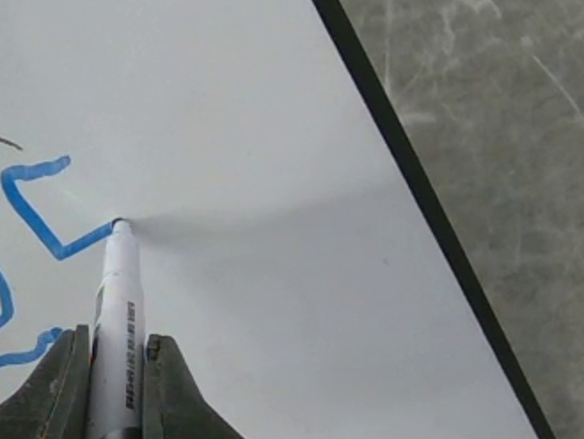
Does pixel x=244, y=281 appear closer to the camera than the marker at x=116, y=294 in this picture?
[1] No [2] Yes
1
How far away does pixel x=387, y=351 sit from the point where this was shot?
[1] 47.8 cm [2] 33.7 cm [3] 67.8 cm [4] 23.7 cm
4
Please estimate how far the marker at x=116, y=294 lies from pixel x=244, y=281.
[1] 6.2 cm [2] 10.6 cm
1
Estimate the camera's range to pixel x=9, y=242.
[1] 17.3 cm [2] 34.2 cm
1
